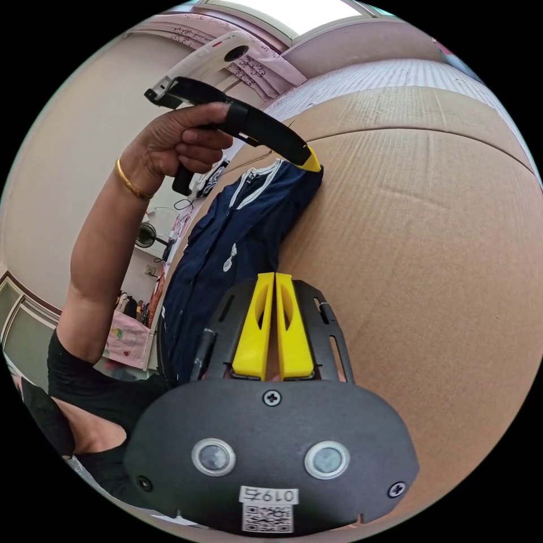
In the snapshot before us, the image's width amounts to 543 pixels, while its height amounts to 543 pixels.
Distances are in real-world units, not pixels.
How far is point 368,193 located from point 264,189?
0.323 m

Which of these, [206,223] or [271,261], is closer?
[271,261]

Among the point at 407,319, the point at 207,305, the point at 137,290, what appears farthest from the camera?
the point at 137,290

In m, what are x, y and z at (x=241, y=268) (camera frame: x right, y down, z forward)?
(-0.069, -0.015, 0.334)

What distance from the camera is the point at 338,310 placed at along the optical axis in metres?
0.191

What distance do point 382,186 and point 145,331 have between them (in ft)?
8.052

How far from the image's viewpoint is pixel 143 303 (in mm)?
2004

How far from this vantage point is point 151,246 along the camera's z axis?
63.80 inches

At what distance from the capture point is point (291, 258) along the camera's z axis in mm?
282

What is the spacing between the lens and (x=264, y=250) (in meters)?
0.308

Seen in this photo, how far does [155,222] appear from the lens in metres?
1.653

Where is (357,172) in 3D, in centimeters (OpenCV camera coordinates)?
(15.9, -19.5, 23.7)

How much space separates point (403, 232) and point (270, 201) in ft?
1.043

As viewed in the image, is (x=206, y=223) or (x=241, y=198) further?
(x=206, y=223)

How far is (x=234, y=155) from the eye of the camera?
3.760 ft

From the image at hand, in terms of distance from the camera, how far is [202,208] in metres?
1.059

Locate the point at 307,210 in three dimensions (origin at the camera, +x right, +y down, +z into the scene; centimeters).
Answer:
(6.8, -12.8, 29.4)

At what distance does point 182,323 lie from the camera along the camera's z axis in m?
0.557

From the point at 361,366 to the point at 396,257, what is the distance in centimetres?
13.6

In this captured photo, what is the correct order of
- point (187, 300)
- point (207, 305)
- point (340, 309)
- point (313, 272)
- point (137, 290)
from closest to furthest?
point (340, 309) → point (313, 272) → point (207, 305) → point (187, 300) → point (137, 290)

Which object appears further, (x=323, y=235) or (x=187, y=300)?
(x=187, y=300)

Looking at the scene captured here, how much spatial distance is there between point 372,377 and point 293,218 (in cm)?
28.5

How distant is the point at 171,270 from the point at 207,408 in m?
1.304
